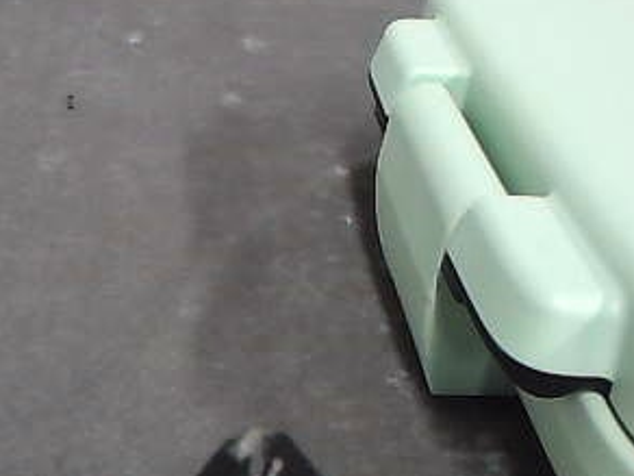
the point at (350, 405) observed depth - 0.304 m
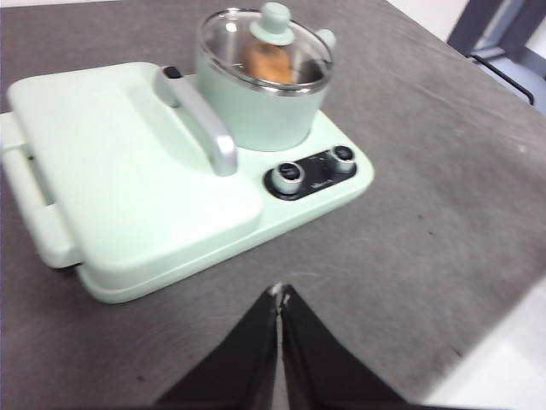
the potato located at (267, 62) observed depth - 0.429 m
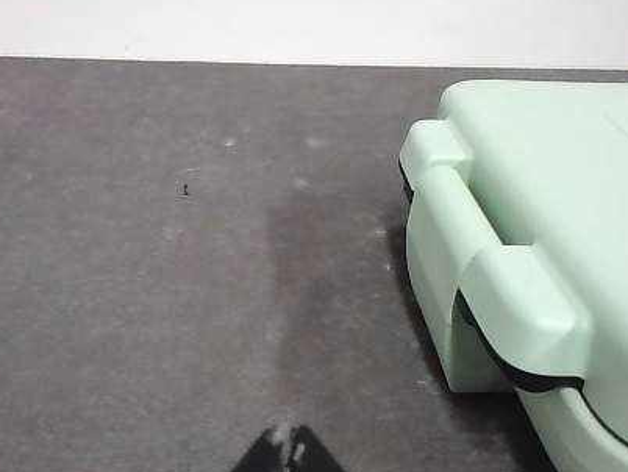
the flat green griddle cover located at (619, 264) observed depth - 0.234 m
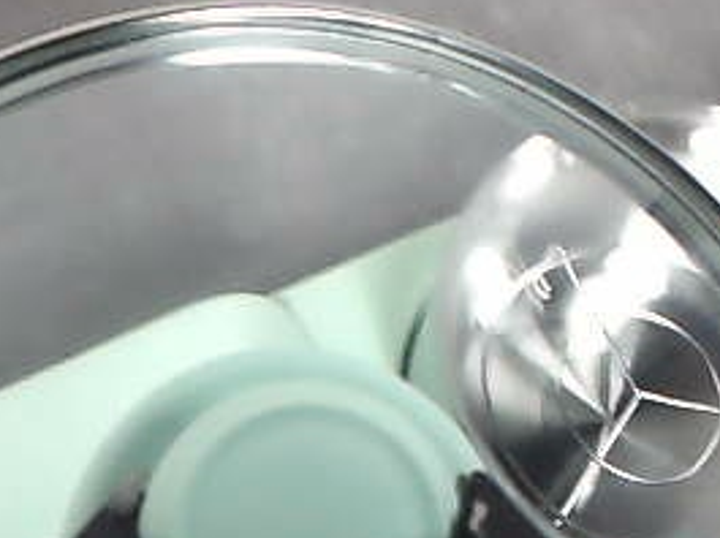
the point at (384, 69) observed depth - 0.179 m
